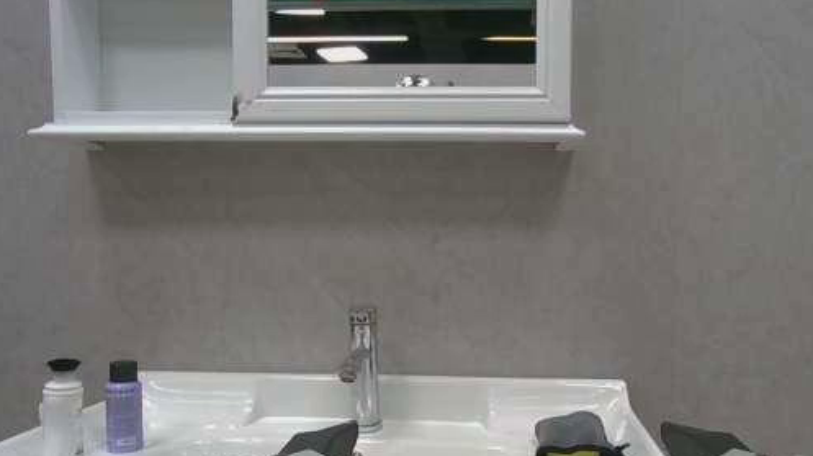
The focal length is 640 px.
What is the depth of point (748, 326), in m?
1.003
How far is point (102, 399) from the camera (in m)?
1.047
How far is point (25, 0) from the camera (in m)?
1.009
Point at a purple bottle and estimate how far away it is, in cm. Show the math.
Pixel: (121, 389)
Edge pixels: (125, 360), (125, 451)
Apparent span = 451 − 360 = 91 px
Physical span ≈ 12.3 cm
Distance = focal length × physical span / apparent span = 640 × 12.3 / 91 = 86.5 cm
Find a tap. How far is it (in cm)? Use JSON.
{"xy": [359, 371], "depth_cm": 85.7}
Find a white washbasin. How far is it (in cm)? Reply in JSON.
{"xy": [460, 433], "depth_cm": 95.6}
